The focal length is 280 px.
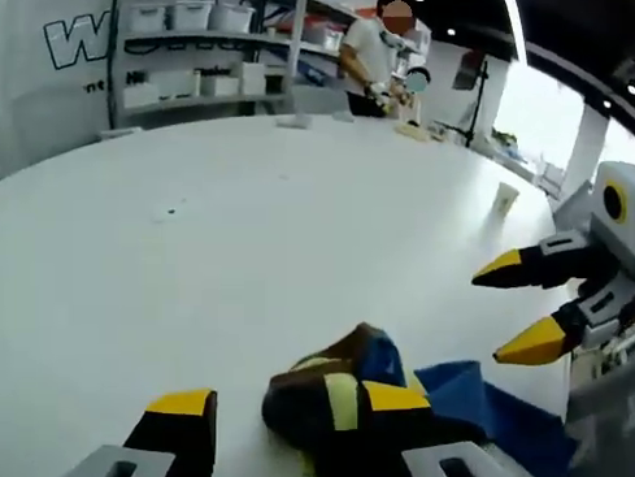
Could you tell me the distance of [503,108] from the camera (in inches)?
154.67

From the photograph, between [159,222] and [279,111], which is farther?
[279,111]

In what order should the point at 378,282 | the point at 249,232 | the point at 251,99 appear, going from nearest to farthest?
the point at 378,282 < the point at 249,232 < the point at 251,99

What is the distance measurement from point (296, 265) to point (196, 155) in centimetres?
41.8

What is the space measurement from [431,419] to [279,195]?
1.357 ft

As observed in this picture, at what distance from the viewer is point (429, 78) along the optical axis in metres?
2.015

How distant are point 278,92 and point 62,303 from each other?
2.795 m

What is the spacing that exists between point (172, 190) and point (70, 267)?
22.2 cm

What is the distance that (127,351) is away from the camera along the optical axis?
6.97 inches

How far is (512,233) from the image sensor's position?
0.562 meters

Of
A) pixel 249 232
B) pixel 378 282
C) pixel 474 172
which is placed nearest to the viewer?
pixel 378 282

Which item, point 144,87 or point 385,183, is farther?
point 144,87

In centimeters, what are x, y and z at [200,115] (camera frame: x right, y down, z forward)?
(-109.4, -122.2, 231.3)

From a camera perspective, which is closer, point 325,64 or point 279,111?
point 279,111

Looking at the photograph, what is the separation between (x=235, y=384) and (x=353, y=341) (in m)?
0.097

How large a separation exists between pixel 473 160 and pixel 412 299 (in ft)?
4.331

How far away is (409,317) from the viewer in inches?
10.89

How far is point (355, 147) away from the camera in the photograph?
0.822 m

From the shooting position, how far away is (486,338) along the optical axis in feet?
0.880

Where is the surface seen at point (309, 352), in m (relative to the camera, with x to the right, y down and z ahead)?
(-0.006, 0.097, 0.221)

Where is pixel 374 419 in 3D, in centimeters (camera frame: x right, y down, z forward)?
(2.0, 5.6, 7.3)

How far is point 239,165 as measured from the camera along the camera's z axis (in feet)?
1.766

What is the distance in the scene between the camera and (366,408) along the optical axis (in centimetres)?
8.1
